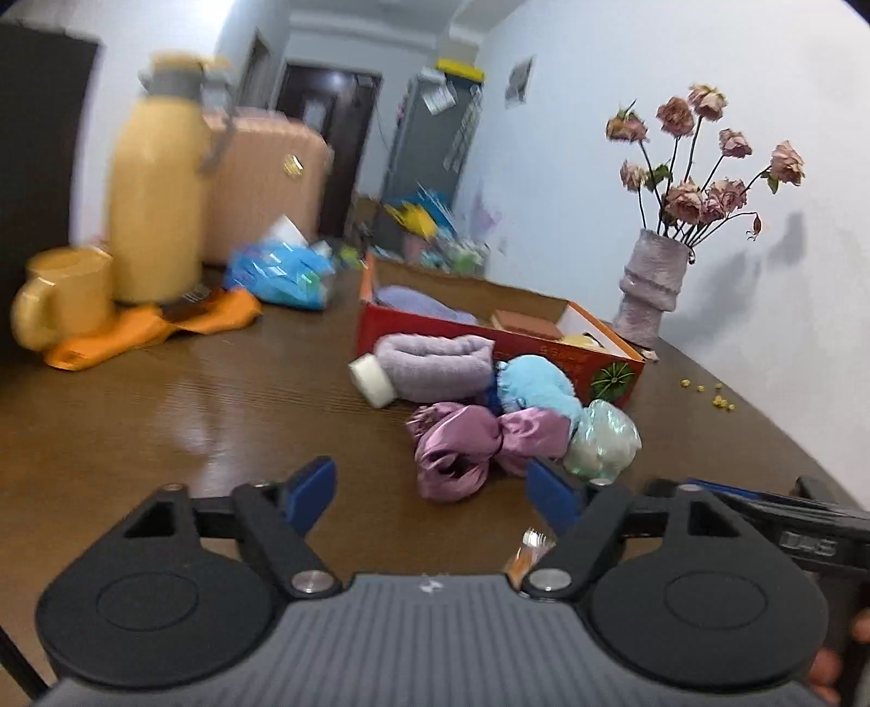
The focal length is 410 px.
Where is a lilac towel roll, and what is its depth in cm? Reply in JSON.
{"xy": [433, 364], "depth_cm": 33.5}
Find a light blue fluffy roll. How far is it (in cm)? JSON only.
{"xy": [536, 389], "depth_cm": 32.6}
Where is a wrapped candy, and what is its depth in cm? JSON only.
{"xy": [531, 549], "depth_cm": 22.0}
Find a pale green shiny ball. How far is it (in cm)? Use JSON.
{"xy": [600, 440], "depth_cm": 30.9}
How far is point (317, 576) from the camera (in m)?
0.061
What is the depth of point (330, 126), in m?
4.037
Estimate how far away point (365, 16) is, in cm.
314.8
